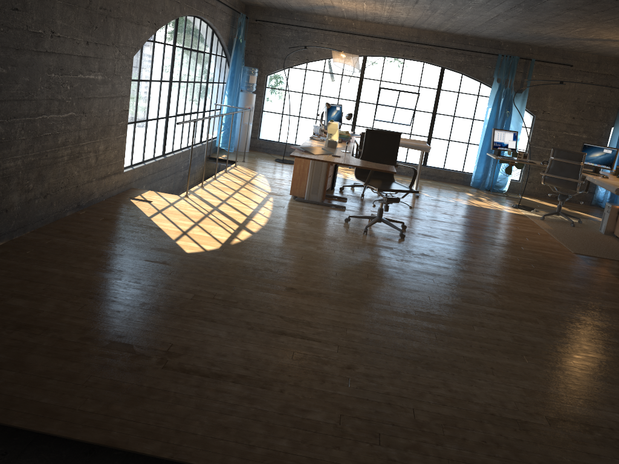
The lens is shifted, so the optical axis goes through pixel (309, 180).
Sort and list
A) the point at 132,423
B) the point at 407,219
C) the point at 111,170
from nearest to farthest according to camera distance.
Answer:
1. the point at 132,423
2. the point at 111,170
3. the point at 407,219

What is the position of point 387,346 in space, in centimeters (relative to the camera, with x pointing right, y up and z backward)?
(44, -95, -306)

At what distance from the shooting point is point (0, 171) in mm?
3549

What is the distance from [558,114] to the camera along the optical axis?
9.07 metres

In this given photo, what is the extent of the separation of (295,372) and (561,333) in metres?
2.03

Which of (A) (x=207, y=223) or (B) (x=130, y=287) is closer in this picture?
(B) (x=130, y=287)

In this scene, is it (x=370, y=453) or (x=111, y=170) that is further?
(x=111, y=170)

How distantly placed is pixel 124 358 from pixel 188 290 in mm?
872

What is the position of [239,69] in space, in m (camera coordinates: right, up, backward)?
(-1.14, 1.81, -8.70)

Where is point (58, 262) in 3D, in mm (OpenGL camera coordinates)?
(-1656, -544, -3527)

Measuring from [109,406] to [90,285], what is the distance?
1.23 metres

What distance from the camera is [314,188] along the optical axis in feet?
20.5

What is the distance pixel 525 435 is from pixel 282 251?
2.41 metres

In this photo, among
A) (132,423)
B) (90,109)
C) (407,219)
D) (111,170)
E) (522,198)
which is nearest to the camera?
(132,423)

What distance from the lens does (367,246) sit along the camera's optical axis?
4.92 meters

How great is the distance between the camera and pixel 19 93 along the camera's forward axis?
3616 millimetres

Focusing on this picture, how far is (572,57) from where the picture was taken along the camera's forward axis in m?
8.89

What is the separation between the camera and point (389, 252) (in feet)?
15.9

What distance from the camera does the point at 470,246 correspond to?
18.0 ft

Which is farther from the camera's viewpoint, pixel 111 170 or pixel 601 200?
pixel 601 200

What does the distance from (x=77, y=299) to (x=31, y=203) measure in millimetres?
1276

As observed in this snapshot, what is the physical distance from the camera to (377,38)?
9167 millimetres

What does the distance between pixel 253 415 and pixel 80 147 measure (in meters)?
3.10
